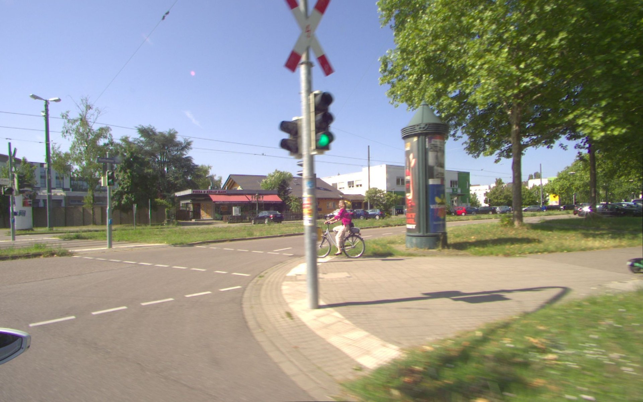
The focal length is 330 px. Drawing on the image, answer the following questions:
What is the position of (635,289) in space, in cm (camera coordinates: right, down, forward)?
(577, 146, 604)

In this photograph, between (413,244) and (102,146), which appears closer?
(413,244)

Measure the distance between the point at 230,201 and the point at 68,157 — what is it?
1805 cm

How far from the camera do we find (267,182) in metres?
48.9

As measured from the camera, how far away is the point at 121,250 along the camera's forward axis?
12429mm

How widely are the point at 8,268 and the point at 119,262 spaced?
102 inches

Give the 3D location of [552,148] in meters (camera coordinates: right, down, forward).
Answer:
(14.23, -3.47, 20.27)

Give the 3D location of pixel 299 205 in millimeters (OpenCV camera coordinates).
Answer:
(-3124, -187, 46620)

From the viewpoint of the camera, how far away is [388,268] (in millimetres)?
8744

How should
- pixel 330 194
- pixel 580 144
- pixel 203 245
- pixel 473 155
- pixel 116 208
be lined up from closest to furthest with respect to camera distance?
pixel 203 245, pixel 580 144, pixel 473 155, pixel 116 208, pixel 330 194

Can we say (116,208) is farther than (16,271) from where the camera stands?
Yes

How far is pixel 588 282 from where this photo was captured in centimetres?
663

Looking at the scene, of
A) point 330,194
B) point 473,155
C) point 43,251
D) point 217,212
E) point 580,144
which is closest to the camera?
point 43,251

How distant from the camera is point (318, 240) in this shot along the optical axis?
5.11 meters

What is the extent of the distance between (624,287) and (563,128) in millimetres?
12002

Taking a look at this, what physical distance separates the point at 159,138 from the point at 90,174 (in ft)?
95.5

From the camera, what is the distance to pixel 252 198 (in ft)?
141

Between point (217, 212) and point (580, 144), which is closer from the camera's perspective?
point (580, 144)

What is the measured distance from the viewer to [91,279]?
750 centimetres

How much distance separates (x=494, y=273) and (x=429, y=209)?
14.0ft

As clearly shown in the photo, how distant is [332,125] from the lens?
15.8 ft

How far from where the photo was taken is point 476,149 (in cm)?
2253

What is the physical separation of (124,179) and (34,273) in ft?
101
